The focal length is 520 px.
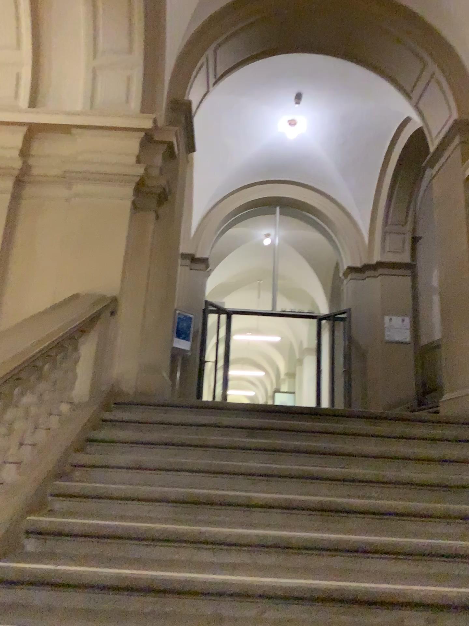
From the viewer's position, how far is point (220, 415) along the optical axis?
412 cm

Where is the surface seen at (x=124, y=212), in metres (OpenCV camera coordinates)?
(-0.99, -0.88, 4.66)

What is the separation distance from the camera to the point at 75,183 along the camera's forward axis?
4.72m

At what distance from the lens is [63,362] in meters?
3.54

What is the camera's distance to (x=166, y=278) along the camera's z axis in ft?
16.4

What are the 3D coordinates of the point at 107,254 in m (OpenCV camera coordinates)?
(-1.12, -0.50, 4.57)

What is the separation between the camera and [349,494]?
3121 mm

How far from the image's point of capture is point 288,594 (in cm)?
235

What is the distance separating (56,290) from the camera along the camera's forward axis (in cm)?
455

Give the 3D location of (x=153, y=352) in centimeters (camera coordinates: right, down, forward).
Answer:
(-77, 38, 488)

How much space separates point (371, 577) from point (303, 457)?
1.16m

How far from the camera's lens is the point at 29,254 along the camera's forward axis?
15.3 feet

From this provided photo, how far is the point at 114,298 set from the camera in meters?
4.47

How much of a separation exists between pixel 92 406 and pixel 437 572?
2622 millimetres

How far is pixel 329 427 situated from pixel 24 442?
218 cm
